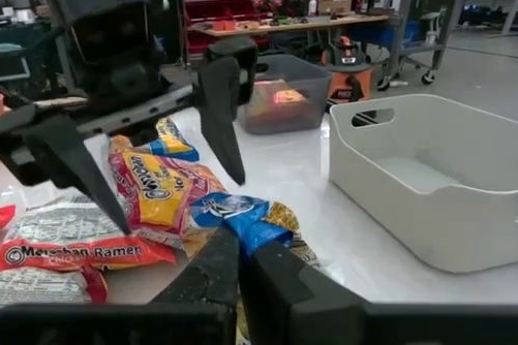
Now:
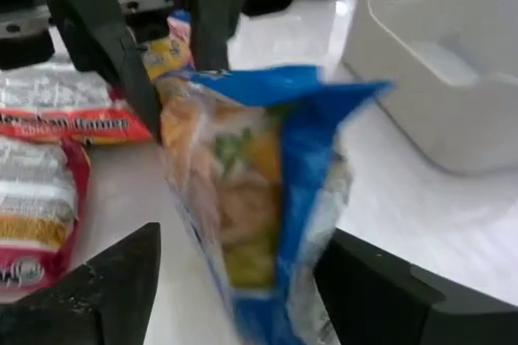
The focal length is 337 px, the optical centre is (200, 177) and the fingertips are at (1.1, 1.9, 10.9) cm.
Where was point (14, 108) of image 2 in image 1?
[45, 243]
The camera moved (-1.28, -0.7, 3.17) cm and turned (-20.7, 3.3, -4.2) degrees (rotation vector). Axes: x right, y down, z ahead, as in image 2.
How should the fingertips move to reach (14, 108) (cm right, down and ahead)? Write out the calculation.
Same point in image 1: (45, 243)
Lens distortion: small
Without the rotation = (45, 243) rotated by (20.7, -3.3, 4.2) degrees = (20, 107)
Shift in x = 20 - 14 = 6 px, too small to triangulate
Depth by eye ≈ 22.4 cm
Right of the camera = (x - centre x) · depth / focal length = (14 - 200) · 22.4 / 337 = -12.4 cm
Down from the camera = (y - centre y) · depth / focal length = (108 - 177) · 22.4 / 337 = -4.6 cm
From the fingertips = (right, down, depth) - fingertips = (-12.4, -4.6, 22.4) - (1.1, 1.9, 10.9) = (-13.5, -6.5, 11.5) cm
Between the fingers? no
